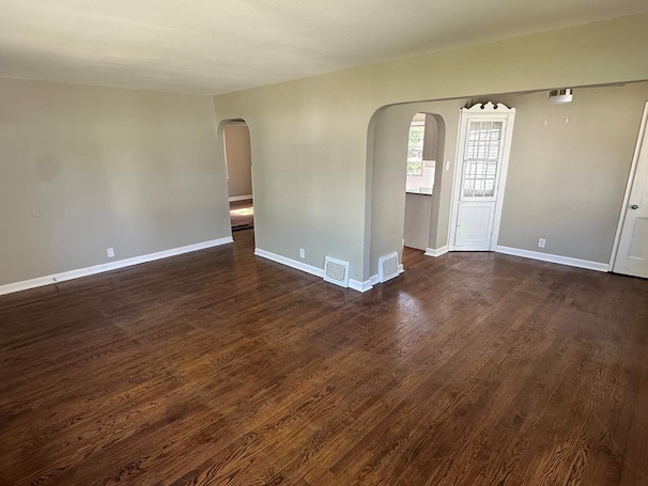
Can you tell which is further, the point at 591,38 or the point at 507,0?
the point at 591,38

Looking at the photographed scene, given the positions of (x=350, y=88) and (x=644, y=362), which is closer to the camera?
(x=644, y=362)

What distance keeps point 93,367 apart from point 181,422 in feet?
3.58

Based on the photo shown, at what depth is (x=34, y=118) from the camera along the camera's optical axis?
13.0ft

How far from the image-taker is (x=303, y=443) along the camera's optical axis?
6.68ft

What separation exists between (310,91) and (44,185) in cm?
344

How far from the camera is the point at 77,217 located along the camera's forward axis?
4.46m

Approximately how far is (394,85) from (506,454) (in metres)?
3.00

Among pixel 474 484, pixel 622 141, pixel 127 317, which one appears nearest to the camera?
pixel 474 484

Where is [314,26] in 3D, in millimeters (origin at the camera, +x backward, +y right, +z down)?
(-2264, -62, -1433)

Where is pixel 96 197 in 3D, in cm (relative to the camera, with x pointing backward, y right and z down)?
(-458, -307, -62)

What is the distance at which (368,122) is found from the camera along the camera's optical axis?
3.59m

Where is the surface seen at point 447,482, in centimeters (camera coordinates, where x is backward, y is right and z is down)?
(-180, 65, 126)

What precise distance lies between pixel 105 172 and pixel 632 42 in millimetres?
5451

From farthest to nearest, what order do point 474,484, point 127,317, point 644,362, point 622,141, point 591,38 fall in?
1. point 622,141
2. point 127,317
3. point 644,362
4. point 591,38
5. point 474,484

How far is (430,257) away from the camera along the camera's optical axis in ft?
17.6

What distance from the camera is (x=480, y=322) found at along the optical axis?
11.2ft

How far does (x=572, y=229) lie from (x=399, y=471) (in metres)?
4.59

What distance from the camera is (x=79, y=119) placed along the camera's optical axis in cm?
427

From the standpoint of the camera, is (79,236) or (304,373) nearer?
(304,373)

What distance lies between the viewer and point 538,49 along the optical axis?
2.42 meters

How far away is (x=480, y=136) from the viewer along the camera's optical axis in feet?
17.4

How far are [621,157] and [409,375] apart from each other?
4.16m
